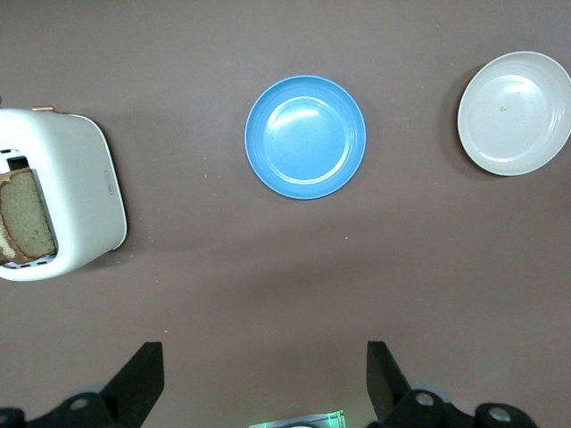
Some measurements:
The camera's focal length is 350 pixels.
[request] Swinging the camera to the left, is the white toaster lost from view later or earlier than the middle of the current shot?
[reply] later
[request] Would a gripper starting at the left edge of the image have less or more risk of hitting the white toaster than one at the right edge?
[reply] more
